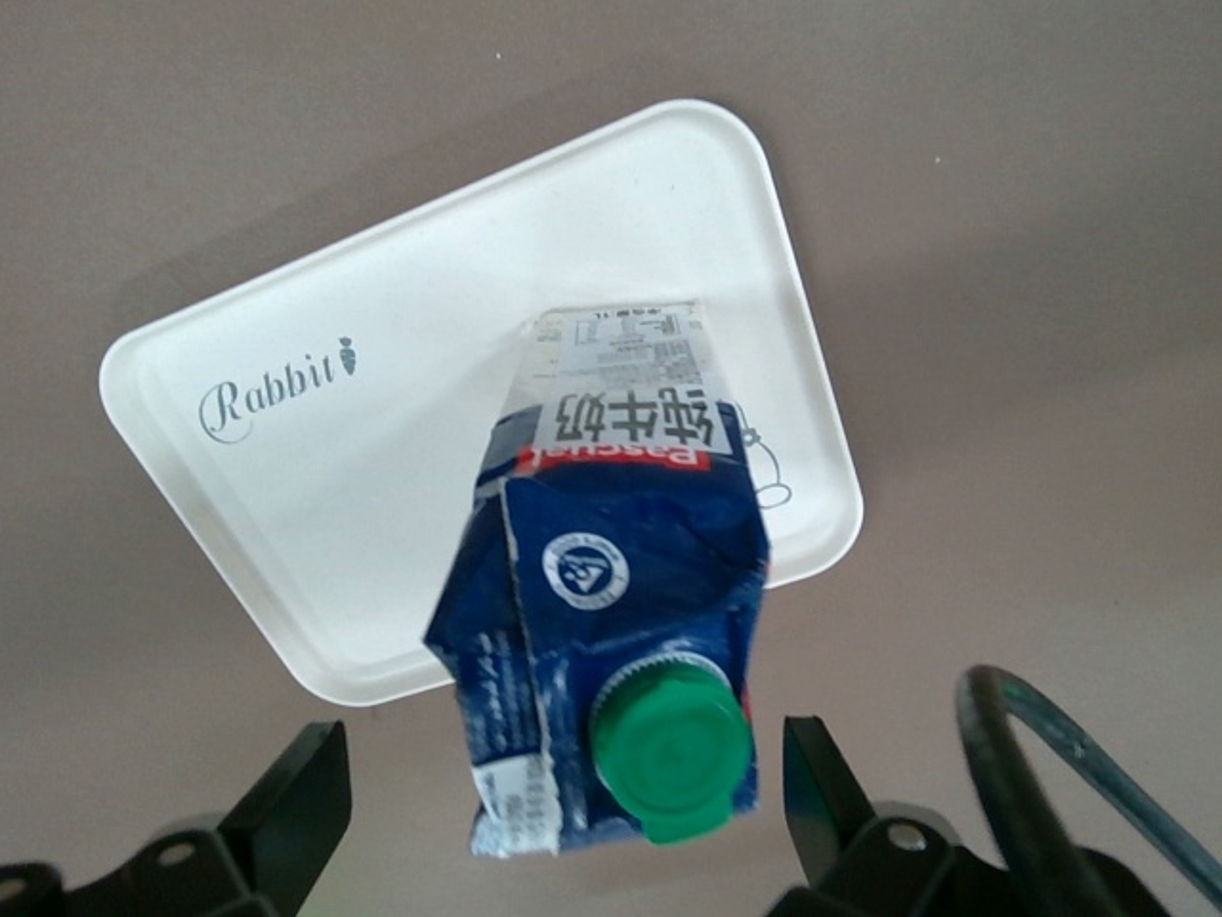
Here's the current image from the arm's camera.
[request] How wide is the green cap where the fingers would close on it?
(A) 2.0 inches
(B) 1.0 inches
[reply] (B)
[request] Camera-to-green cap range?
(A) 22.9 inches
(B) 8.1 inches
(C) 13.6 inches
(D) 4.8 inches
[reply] (D)
